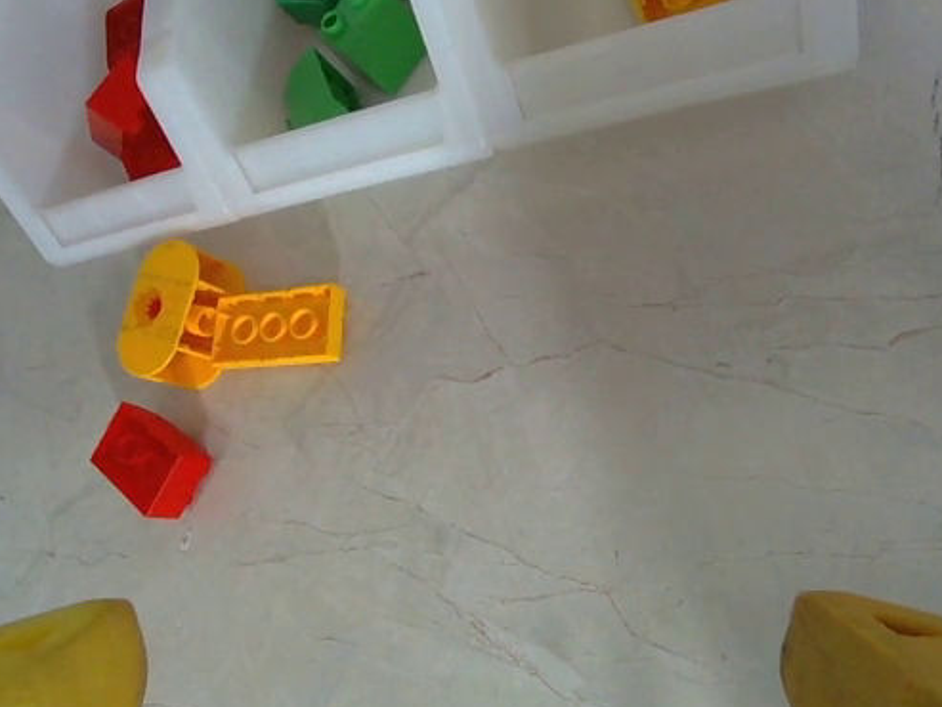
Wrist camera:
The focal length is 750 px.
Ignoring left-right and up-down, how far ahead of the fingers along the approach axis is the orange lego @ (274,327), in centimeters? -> 23.0
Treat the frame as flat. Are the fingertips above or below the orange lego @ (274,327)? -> below
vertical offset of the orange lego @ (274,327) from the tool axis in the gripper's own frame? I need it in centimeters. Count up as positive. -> -6.1
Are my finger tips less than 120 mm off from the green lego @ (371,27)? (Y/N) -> N
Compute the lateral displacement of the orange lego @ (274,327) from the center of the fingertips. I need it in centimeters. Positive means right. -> -7.9
